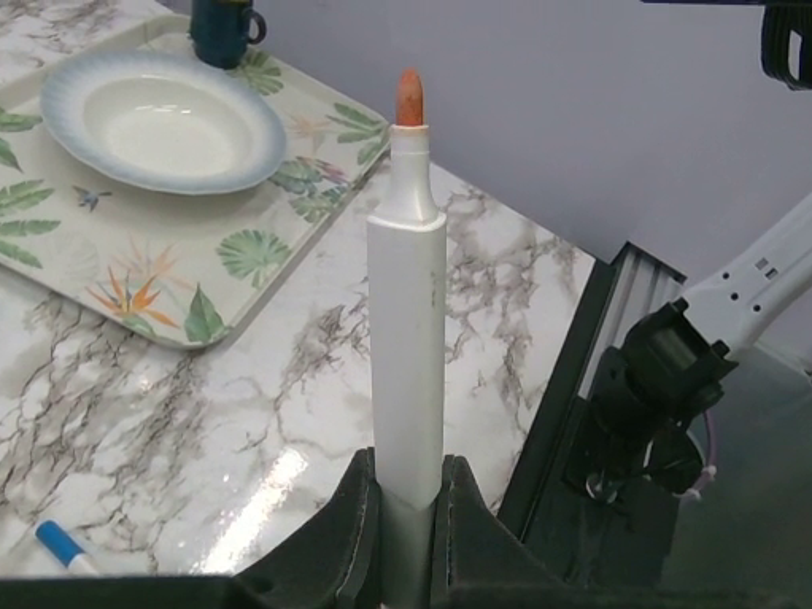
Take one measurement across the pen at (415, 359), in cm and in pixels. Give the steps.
True size ≈ 1.2 cm
Edge pixels: (372, 359), (444, 359)
Size in pixels = 444 − 372 = 72 px
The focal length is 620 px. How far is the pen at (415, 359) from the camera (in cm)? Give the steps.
Distance from the camera = focal length × true size ÷ size in pixels = 620 × 1.2 ÷ 72 = 10.3 cm
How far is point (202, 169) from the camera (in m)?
0.589
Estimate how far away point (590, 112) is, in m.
0.723
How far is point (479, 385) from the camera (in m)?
0.582
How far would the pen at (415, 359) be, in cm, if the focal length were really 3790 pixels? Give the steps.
Distance from the camera = focal length × true size ÷ size in pixels = 3790 × 1.2 ÷ 72 = 63.2 cm
